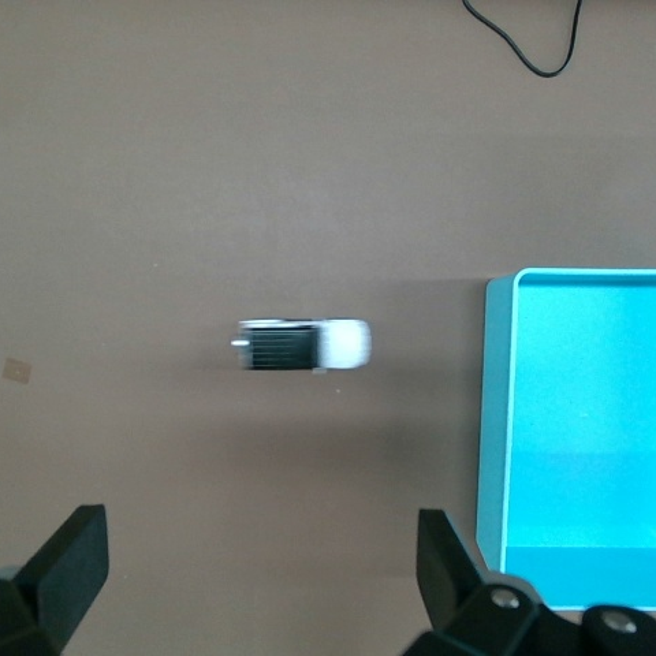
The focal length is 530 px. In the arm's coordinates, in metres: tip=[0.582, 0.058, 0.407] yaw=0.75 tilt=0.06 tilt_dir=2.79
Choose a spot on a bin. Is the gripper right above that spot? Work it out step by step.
Bin: at (495, 410)
Going straight down, the gripper lands at: (298, 360)
Offset right in the picture ≈ 0.196 m
Offset up in the picture ≈ -0.048 m
Picture right, in the arm's axes = (cos(yaw), sin(yaw)) = (cos(0.75), sin(0.75)) = (0.732, 0.682)
Picture up, in the arm's axes = (-sin(yaw), cos(yaw)) = (-0.682, 0.732)
Move = offset right × picture right + offset up × picture up = 0.196 × (0.732, 0.682) + (-0.048) × (-0.682, 0.732) = (0.176, 0.099) m
Target = tip + move = (0.582, 0.058) + (0.176, 0.099) = (0.758, 0.157) m
Length of the move = √(0.176² + 0.099²) = 0.202 m
Lined up (within 0.02 m)? 0.202 ≥ 0.02, so no
